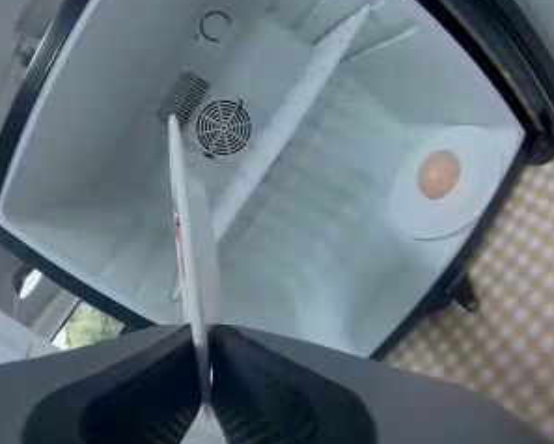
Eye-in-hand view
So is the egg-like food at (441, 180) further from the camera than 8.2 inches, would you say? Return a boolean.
True

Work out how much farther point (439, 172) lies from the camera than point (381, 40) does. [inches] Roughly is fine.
2 inches.

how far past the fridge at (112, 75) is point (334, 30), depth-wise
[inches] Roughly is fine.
Point (334, 30) is 2 inches farther back.

